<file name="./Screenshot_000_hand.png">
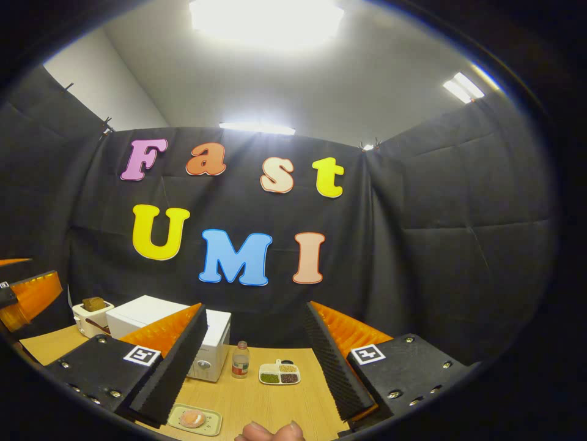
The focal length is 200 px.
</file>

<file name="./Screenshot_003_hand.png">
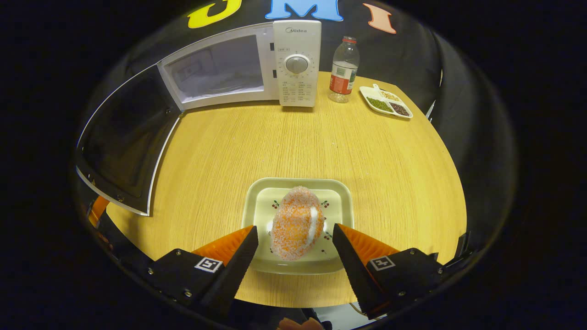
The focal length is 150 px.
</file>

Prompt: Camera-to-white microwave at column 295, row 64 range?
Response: Around 0.201 metres.

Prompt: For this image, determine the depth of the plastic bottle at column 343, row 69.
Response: It's roughly 0.244 metres from the lens.

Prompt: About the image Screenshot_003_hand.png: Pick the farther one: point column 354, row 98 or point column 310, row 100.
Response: I think point column 354, row 98.

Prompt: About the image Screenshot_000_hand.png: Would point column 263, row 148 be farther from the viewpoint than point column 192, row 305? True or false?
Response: true

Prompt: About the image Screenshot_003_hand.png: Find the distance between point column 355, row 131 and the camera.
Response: About 0.288 metres from the camera.

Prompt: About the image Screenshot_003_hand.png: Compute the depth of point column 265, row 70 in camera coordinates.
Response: It's 0.246 metres away.

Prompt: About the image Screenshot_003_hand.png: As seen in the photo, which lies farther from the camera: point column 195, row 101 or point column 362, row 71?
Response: Point column 362, row 71, by depth.

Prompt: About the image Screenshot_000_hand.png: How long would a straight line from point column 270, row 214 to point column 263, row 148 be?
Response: Approximately 0.467 metres.

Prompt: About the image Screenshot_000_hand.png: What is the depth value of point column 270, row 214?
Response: About 0.962 metres.

